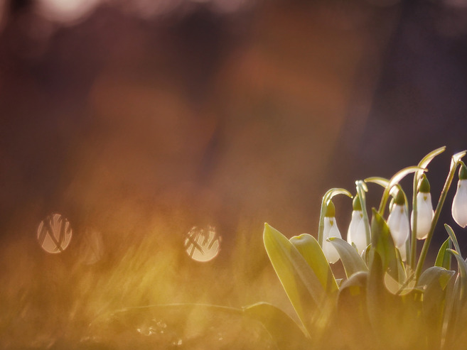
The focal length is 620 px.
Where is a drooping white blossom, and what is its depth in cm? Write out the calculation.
Position in the image: (423, 210)
Edges: (421, 238), (425, 176)
Apparent span = √((425 - 421)² + (238 - 176)²) = 62 px
True span ≈ 2.5 cm
Distance from the camera = focal length × true span / apparent span = 620 × 2.5 / 62 = 25.0 cm
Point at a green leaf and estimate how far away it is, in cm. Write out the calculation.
Position in the image: (296, 277)
Edges: (267, 223), (318, 324)
Apparent span = √((318 - 267)² + (324 - 223)²) = 113 px
True span ≈ 4.5 cm
Distance from the camera = focal length × true span / apparent span = 620 × 4.5 / 113 = 24.7 cm
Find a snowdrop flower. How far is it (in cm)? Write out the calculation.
Position in the image: (399, 223)
Edges: (397, 191), (402, 260)
Apparent span = √((402 - 397)² + (260 - 191)²) = 69 px
True span ≈ 2.7 cm
Distance from the camera = focal length × true span / apparent span = 620 × 2.7 / 69 = 24.3 cm
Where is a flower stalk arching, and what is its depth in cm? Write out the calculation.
Position in the image: (438, 211)
Edges: (415, 280), (459, 152)
Apparent span = √((459 - 415)² + (280 - 152)²) = 135 px
True span ≈ 5.4 cm
Distance from the camera = focal length × true span / apparent span = 620 × 5.4 / 135 = 24.8 cm
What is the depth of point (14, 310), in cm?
18.6
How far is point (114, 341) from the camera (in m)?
0.178
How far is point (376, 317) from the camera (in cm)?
22.1
